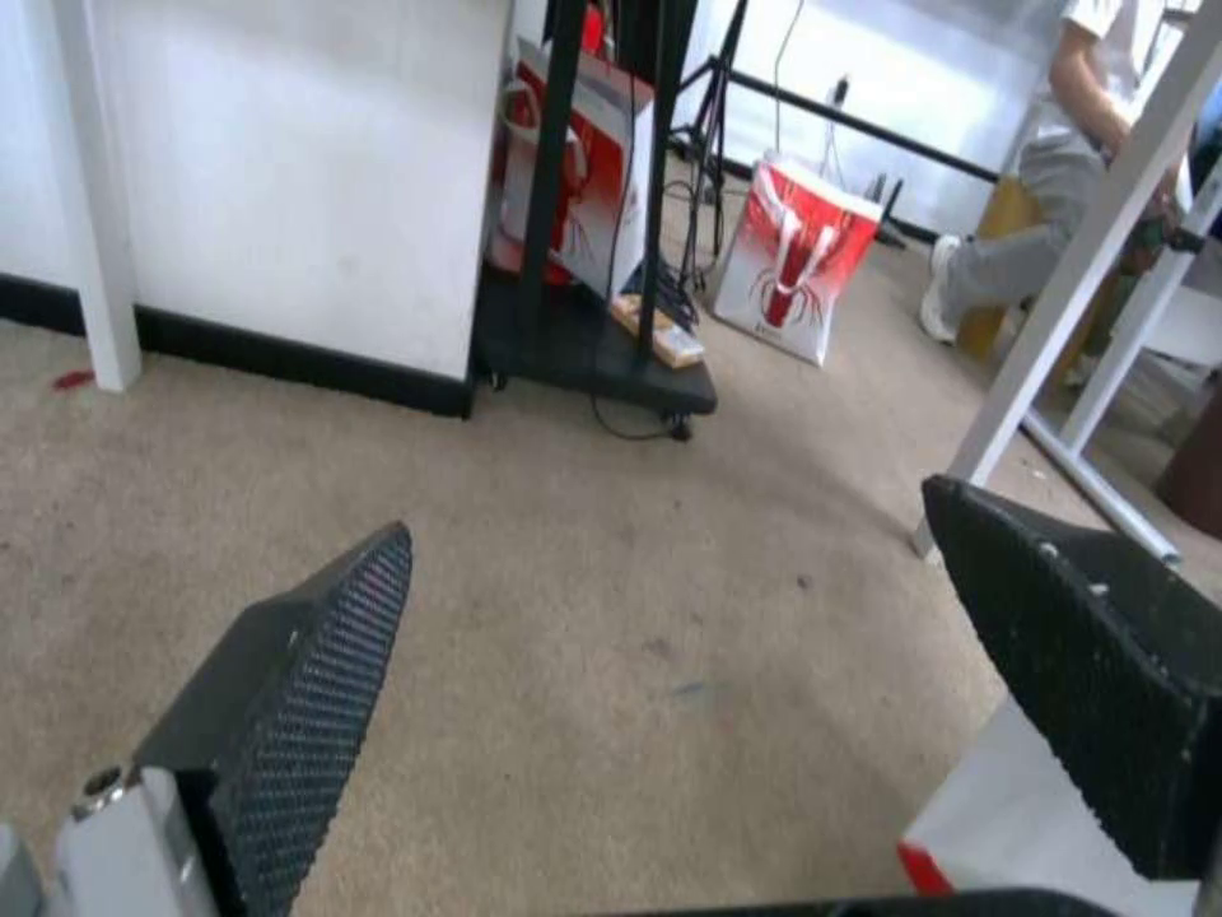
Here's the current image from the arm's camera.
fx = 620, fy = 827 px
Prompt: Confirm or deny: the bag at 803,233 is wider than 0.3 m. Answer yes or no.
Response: No.

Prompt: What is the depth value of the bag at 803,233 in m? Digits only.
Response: 1.35

